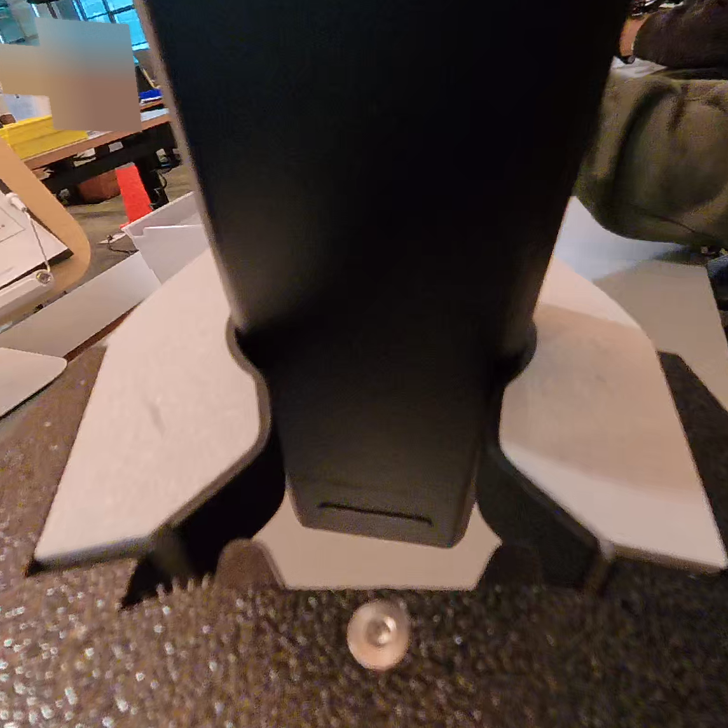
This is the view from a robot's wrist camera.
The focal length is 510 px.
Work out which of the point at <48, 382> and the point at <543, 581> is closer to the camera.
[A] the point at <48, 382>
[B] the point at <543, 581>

B

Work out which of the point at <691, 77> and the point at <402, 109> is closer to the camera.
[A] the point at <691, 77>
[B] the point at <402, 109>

B

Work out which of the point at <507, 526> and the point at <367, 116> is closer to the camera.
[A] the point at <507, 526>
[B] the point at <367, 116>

B

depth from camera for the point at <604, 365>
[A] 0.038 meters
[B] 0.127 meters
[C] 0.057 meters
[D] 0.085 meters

D

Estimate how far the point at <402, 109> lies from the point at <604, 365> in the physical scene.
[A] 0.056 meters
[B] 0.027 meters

A

